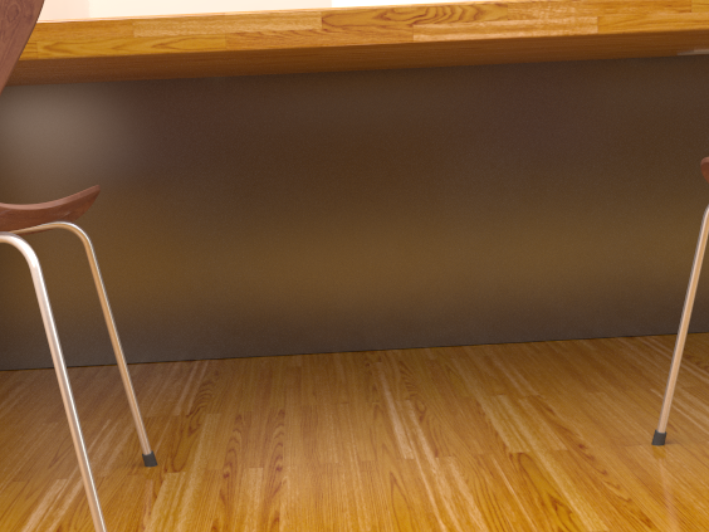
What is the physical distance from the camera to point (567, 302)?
228 cm

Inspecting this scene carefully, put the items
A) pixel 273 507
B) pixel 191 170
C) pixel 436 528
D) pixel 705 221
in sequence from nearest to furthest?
1. pixel 436 528
2. pixel 273 507
3. pixel 705 221
4. pixel 191 170

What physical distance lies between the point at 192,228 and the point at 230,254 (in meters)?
0.09

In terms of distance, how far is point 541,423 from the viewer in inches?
66.2

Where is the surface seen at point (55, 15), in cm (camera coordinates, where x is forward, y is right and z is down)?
(649, -171, -142)

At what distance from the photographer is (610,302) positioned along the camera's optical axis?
7.50 ft

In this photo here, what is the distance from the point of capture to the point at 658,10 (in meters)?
1.50

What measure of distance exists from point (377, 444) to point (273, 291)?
0.70m

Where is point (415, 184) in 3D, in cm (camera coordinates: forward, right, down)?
(224, 12, -16)

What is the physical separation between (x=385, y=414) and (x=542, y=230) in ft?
2.18

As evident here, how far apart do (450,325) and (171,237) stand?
0.59m

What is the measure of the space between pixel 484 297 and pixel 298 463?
84 cm

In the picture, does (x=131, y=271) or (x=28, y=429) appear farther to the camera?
(x=131, y=271)

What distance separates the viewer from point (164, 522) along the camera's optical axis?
4.34 feet

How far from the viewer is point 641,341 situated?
7.38 ft

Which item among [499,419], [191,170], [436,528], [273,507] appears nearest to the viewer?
[436,528]

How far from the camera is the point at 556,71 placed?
2224 millimetres

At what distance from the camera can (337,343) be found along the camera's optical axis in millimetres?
2271

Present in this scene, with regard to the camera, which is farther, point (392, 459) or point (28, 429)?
point (28, 429)

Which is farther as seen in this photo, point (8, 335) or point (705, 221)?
point (8, 335)

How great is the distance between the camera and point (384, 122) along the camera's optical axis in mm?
2220

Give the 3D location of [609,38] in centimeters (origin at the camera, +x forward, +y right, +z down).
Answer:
(158, 35, -32)

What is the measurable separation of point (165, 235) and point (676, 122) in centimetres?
104
